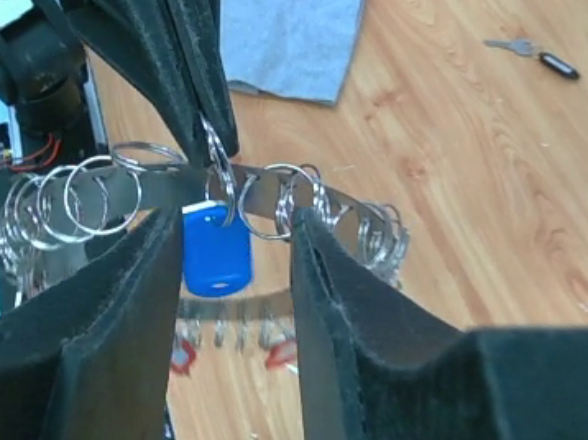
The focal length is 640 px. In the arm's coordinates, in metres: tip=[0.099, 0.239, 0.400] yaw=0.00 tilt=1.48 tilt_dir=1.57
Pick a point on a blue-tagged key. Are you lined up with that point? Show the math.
Blue-tagged key: at (219, 252)
Spot straight below the gripper: (237, 274)
Gap right in the image ≈ -0.005 m
Gap up in the image ≈ 0.005 m
Image right, in the arm's axes = (cos(yaw), sin(yaw)) = (cos(0.00), sin(0.00)) = (1.000, 0.000)
Image up, in the arm's axes = (-sin(yaw), cos(yaw)) = (0.000, 1.000)
Move = gap right · image right + gap up · image up = -0.005 · (1.000, 0.000) + 0.005 · (0.000, 1.000) = (-0.005, 0.005) m
New position = tip + move = (0.099, 0.239) + (-0.005, 0.005) = (0.094, 0.244) m
Distance to move = √((-0.005)² + 0.005²) = 0.007 m
Lined up (within 0.02 m)? 0.007 < 0.02, so yes
